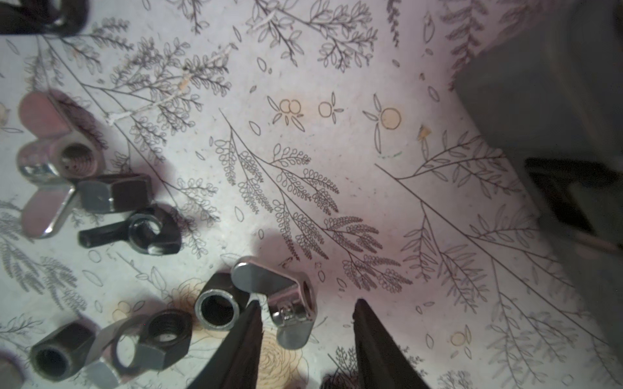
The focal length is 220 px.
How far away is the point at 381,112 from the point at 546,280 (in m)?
0.109

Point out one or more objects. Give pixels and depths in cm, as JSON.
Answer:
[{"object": "hex nut", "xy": [217, 310], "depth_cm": 10.1}, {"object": "silver wing nut", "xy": [280, 292], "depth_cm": 9.2}]

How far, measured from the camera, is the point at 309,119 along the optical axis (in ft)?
0.305

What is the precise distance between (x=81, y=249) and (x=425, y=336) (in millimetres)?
175

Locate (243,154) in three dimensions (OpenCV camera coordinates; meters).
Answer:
(-0.029, -0.014, 0.096)

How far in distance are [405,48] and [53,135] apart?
144 millimetres

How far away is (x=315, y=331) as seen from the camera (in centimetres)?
11.1

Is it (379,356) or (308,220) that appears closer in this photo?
(379,356)

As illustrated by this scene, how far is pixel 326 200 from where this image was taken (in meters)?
0.099

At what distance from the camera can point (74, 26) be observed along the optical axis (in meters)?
0.086

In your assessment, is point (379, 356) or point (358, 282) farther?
point (358, 282)

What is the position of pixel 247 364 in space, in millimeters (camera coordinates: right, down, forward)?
(-21, 57, 76)

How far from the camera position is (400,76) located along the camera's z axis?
8.9cm

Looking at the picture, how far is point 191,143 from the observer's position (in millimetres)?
96

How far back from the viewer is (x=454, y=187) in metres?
0.097

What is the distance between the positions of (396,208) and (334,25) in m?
0.076

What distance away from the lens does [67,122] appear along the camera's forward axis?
0.294 feet
